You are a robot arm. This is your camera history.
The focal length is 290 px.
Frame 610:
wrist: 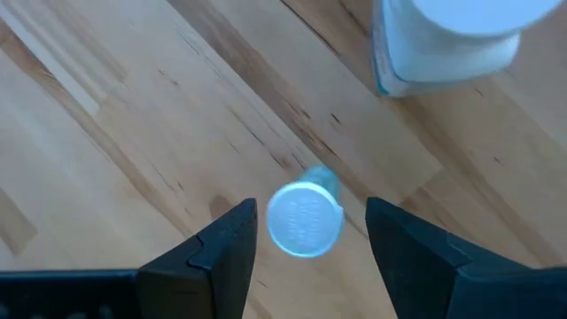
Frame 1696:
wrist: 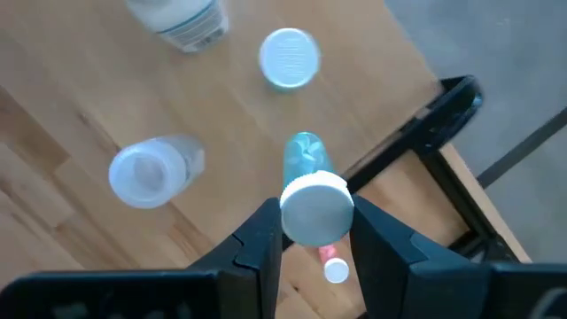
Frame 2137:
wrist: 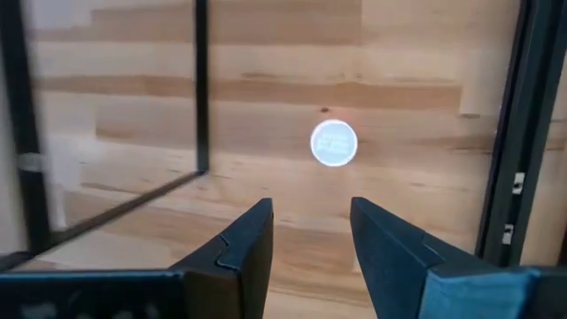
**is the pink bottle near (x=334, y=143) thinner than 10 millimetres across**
No

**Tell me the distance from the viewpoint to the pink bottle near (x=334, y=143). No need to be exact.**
Its depth is about 166 millimetres.

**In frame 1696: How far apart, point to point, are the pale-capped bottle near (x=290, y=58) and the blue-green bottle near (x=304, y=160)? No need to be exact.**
That's roughly 48 millimetres.

